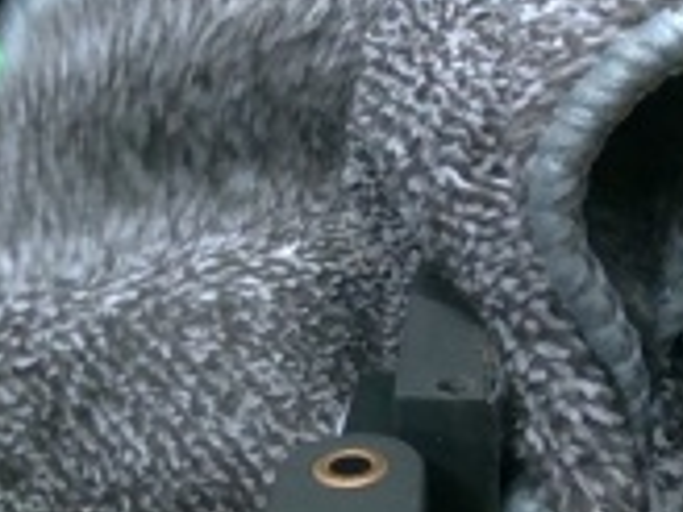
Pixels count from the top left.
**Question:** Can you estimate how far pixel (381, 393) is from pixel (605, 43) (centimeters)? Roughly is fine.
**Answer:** Somewhere around 4 cm.

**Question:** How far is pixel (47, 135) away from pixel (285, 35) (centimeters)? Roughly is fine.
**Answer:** roughly 3 cm

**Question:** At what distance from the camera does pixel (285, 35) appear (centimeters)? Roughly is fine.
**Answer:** 13 cm from the camera.

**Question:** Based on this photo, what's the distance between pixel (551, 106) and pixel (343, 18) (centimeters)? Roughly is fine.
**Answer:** Best guess: 5 cm.

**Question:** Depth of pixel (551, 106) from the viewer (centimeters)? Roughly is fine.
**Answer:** The camera is 8 cm from pixel (551, 106).

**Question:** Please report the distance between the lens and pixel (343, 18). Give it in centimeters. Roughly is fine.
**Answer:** That's 13 cm.

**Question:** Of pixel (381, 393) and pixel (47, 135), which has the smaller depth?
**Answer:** Pretty sure it's pixel (381, 393).

